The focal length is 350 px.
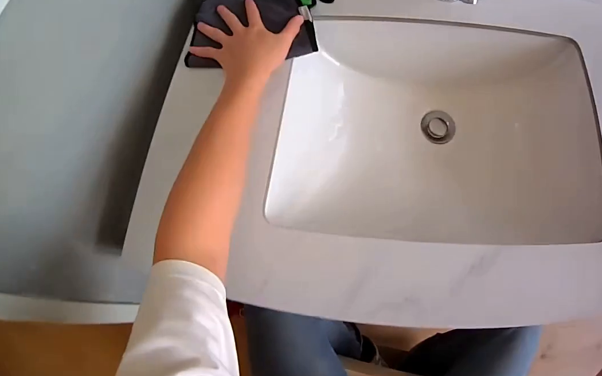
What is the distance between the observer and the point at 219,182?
34.8 cm

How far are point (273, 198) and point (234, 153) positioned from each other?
3.26 inches

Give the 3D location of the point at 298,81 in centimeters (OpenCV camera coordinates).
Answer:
(-0.3, -14.3, 45.8)

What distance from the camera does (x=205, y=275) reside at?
0.280 metres

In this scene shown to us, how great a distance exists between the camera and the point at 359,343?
2.611 ft

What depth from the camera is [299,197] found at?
42.6 centimetres

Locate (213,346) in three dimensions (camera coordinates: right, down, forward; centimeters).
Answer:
(-6.5, 12.5, 24.8)

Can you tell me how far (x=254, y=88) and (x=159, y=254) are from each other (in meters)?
0.215

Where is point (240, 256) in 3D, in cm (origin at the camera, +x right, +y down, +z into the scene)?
(-6.6, 7.7, 38.3)

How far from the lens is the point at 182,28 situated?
0.500 metres

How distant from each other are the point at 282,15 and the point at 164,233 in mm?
333

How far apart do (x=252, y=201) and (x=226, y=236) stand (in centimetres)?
7.0

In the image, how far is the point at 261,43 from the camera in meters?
0.423

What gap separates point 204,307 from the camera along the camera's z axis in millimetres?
262

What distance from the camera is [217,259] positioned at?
32.2 cm

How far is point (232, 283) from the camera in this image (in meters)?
0.378

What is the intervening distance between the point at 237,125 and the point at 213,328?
213 millimetres
